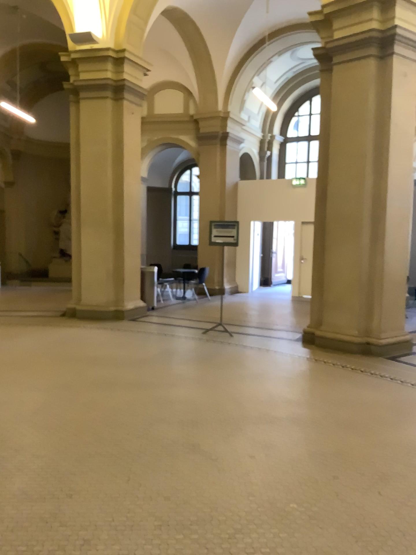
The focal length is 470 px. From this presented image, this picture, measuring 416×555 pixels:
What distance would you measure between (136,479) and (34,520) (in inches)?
25.9

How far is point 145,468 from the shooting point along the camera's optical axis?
10.2 ft

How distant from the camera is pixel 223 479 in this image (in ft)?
9.86

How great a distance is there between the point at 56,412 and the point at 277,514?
7.18 feet

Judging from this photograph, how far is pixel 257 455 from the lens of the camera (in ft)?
10.9

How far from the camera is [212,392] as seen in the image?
4.60m

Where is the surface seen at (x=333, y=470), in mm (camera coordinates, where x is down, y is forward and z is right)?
(1346, 3154, 856)

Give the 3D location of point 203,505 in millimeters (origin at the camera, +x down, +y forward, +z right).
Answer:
(1364, 2721, -20)

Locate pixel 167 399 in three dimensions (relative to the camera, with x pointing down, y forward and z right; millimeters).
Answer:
(1201, 4391, -380)

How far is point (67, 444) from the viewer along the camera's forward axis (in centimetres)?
343

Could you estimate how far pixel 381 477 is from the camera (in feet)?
10.1

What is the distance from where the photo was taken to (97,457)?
128 inches

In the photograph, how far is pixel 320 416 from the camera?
161 inches

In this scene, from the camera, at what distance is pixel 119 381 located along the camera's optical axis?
4816mm
